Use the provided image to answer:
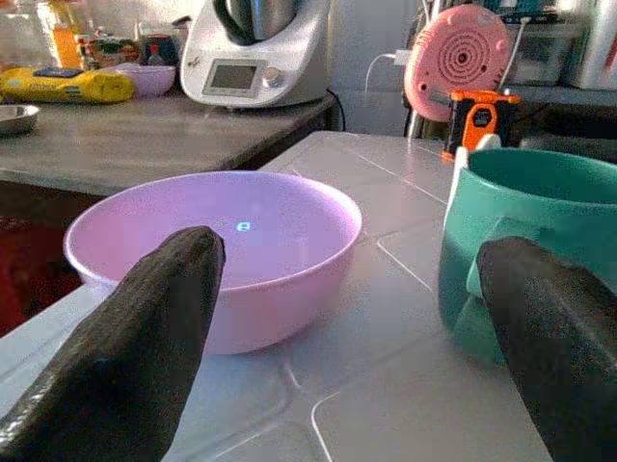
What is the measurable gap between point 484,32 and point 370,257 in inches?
16.61

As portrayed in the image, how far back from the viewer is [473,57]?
53.6cm

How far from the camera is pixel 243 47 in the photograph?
78.3cm

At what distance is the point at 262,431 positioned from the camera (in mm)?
154

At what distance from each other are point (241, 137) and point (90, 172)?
0.735 ft

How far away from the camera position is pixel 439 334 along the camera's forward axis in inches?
8.10

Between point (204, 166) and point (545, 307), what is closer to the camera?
point (545, 307)

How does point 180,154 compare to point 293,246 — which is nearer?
point 293,246

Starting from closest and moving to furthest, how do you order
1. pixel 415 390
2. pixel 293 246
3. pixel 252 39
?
1. pixel 415 390
2. pixel 293 246
3. pixel 252 39

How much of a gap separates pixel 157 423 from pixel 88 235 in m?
0.151

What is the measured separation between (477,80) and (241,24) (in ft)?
1.521

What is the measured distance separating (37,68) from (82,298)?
89.3cm

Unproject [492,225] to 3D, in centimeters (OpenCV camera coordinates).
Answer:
(7.5, 0.0, 15.8)

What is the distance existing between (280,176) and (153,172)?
251 mm

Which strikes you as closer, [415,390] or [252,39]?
[415,390]

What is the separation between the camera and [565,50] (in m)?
0.552

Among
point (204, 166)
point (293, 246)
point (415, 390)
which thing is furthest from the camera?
point (204, 166)

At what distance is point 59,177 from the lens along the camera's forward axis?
44.9cm

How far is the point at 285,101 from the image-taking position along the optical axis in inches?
30.20

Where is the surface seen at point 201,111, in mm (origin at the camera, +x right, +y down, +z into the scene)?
(-216, -231, 790)

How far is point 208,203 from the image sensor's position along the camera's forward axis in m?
0.255

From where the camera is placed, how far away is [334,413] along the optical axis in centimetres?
16.2

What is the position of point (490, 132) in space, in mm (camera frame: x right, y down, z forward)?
(234, -119, 498)
